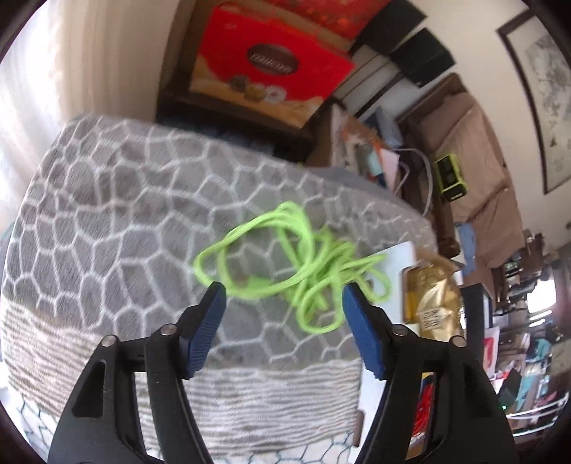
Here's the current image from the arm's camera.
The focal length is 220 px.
Depth comparison between the grey honeycomb-patterned blanket at (118,221) and pixel (398,404): which is farther?
The grey honeycomb-patterned blanket at (118,221).
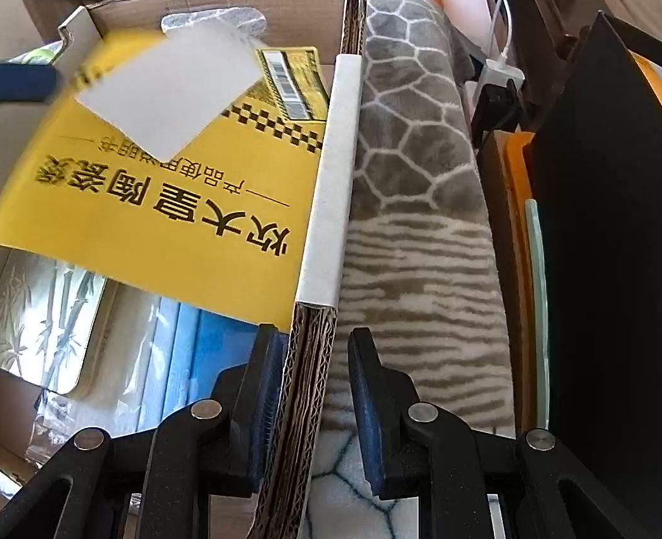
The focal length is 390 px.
Depth comparison between pixel (357,213) and the tall black flat panel at (640,258): which is farther?
Pixel (357,213).
